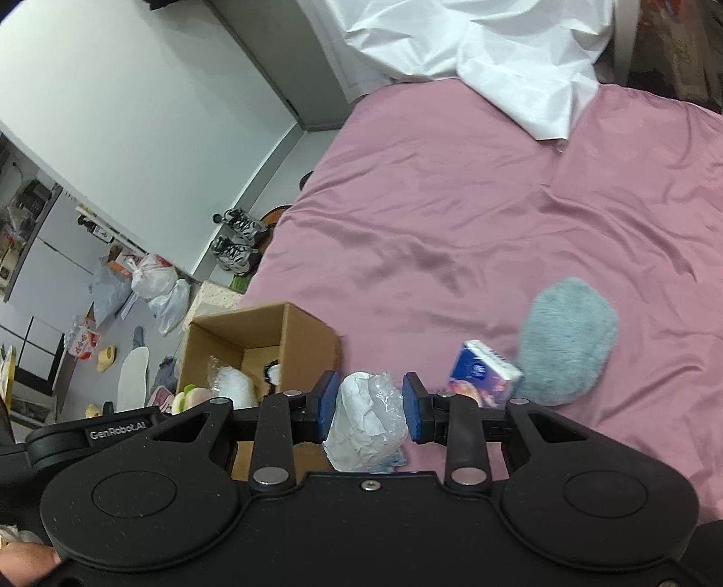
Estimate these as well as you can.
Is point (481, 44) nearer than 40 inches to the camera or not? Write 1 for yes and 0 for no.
1
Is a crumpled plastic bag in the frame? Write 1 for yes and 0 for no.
1
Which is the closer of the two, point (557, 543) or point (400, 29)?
point (557, 543)
